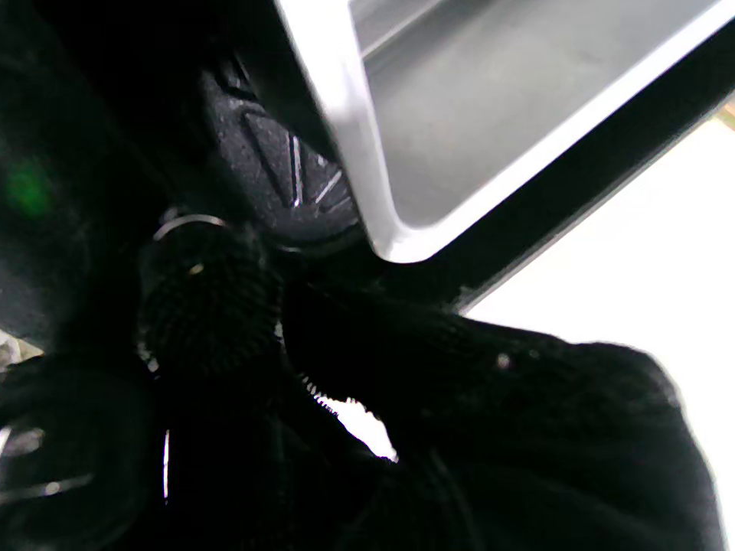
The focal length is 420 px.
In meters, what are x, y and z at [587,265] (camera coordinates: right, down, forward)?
(0.278, -0.012, 0.573)

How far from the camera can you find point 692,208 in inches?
25.14

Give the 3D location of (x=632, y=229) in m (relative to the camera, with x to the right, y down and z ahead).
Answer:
(0.353, -0.061, 0.609)

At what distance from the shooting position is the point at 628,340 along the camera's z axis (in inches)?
20.54

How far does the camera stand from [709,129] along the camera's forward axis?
73.1cm

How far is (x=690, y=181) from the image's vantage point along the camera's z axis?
66.3 cm

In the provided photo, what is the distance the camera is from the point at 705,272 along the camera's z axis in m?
0.581

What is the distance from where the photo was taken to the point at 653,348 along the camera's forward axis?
1.702ft

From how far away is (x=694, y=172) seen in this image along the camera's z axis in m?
0.673

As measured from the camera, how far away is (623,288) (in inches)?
22.04

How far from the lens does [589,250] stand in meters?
0.586

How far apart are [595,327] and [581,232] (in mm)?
140

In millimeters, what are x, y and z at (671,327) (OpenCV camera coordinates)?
(354, 62, 535)
